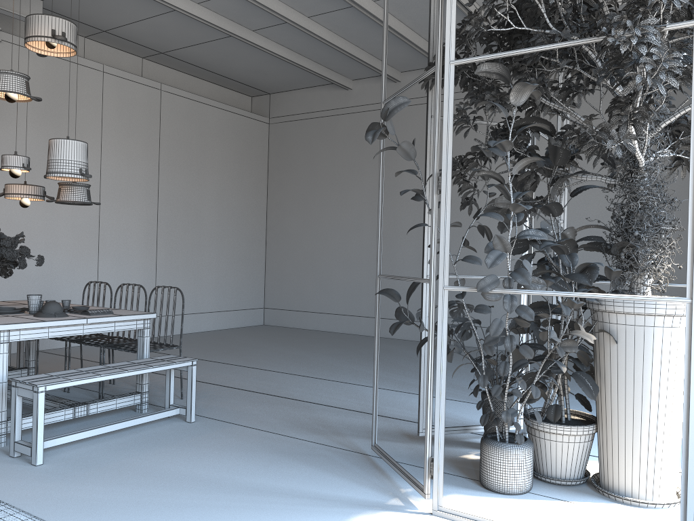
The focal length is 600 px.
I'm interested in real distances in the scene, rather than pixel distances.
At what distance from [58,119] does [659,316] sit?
24.3 ft

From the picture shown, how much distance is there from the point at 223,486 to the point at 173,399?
155 centimetres

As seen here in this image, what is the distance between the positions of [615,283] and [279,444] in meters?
2.36

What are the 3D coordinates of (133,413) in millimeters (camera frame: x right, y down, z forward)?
(-1686, 1209, 4755)

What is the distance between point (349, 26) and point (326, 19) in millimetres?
372

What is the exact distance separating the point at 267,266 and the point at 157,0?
5.37 metres

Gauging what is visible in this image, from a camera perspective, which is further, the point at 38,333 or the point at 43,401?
the point at 38,333

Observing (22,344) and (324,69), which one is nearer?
(22,344)

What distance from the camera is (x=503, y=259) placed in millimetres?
2656

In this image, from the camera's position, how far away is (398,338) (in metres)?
9.73

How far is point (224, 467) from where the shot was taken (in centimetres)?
359

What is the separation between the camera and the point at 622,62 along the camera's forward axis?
256 centimetres

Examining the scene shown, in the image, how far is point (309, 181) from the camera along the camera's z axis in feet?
35.2

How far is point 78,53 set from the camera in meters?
8.48

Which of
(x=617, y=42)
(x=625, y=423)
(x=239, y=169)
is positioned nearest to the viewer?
(x=617, y=42)

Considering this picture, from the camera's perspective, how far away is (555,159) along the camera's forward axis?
11.6ft

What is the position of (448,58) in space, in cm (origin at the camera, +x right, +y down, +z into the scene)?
(50, -101, 299)

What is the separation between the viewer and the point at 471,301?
356 inches

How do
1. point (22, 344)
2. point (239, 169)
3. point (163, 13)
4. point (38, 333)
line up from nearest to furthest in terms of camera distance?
1. point (38, 333)
2. point (22, 344)
3. point (163, 13)
4. point (239, 169)

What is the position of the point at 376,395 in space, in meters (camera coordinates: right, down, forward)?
(0.19, 0.85, 3.80)

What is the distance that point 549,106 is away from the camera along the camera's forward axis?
3.68 meters

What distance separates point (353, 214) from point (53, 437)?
23.0ft

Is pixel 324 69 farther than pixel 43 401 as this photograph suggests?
Yes
